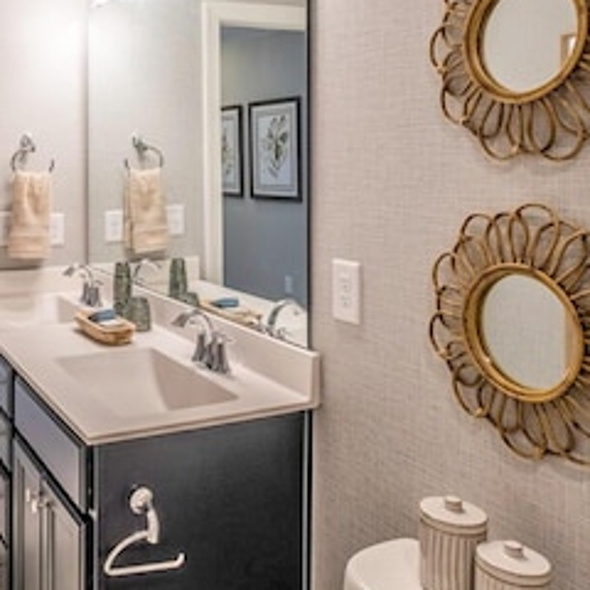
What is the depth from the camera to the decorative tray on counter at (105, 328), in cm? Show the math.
Edges: (75, 325), (136, 331)
Real size across the view ≈ 17.8 cm
Size in pixels = √((136 - 75)² + (331 - 325)²) = 61 px
Focal length ≈ 790 px
Depth = focal length · real size / size in pixels = 790 · 17.8 / 61 = 230.5 cm
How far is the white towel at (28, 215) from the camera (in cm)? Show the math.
Edges: (29, 170), (28, 261)
Real size across the view ≈ 34.1 cm
Size in pixels = √((29 - 28)² + (261 - 170)²) = 91 px
Depth = focal length · real size / size in pixels = 790 · 34.1 / 91 = 296.0 cm
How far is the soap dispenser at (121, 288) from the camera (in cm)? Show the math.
Edges: (123, 260), (123, 316)
Real size across the view ≈ 18.1 cm
Size in pixels = 316 - 260 = 56 px
Depth = focal length · real size / size in pixels = 790 · 18.1 / 56 = 255.3 cm
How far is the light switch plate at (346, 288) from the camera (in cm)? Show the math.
Edges: (346, 259), (346, 324)
Real size across the view ≈ 13.2 cm
Size in pixels = 324 - 259 = 65 px
Depth = focal length · real size / size in pixels = 790 · 13.2 / 65 = 160.4 cm
